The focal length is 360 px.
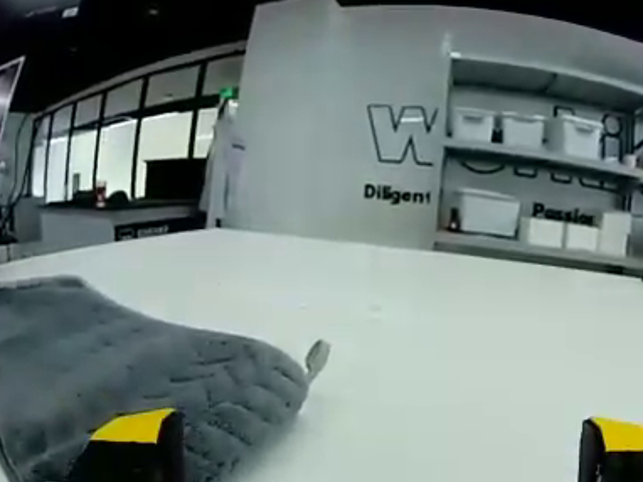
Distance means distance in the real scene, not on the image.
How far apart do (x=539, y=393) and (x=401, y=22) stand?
9.752 ft

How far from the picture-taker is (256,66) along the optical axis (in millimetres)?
2738

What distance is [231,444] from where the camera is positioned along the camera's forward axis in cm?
15.9

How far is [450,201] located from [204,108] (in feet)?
9.64

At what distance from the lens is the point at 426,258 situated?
81.4 cm

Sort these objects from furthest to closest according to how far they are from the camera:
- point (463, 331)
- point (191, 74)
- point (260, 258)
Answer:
point (191, 74), point (260, 258), point (463, 331)

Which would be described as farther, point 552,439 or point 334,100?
point 334,100

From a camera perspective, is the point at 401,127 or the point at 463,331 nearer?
the point at 463,331

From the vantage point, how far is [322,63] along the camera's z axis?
258.3 centimetres

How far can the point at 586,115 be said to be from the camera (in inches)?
80.23

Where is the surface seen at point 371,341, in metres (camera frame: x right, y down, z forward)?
(0.048, 0.100, 0.342)

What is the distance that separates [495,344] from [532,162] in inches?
93.87

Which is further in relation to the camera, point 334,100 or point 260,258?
point 334,100

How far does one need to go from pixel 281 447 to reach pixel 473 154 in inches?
99.76

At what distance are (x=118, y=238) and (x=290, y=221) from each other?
1.34 m

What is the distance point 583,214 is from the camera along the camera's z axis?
2121 mm

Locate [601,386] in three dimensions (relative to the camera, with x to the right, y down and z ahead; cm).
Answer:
(24.5, 12.9, 22.3)

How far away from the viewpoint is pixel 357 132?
2.67 meters

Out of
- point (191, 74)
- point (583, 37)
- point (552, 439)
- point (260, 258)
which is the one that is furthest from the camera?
point (191, 74)

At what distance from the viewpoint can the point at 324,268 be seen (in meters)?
0.65

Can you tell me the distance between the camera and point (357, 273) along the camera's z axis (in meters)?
0.63

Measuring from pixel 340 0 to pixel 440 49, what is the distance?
960 mm

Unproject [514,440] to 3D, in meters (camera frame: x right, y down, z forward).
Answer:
(0.120, 0.129, 0.177)
